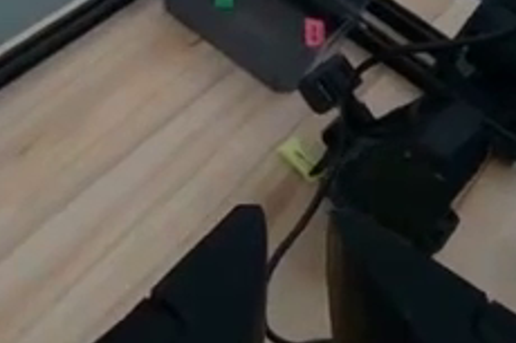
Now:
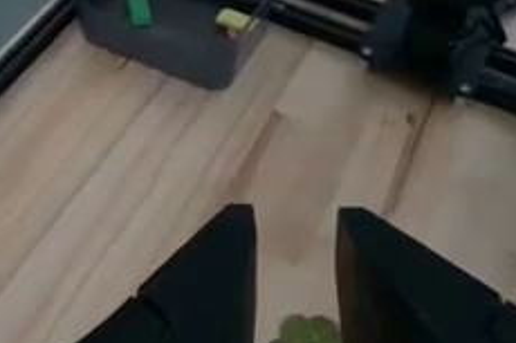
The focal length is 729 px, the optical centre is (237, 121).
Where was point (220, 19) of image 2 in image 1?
[305, 24]
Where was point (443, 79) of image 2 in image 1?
[506, 141]
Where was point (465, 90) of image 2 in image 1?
out of view
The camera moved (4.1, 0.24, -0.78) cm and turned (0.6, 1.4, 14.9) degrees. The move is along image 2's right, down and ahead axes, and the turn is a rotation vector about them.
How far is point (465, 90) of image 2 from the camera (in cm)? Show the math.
Match in image 1: out of view, so can't triangulate
Estimated depth ~ 76.0 cm
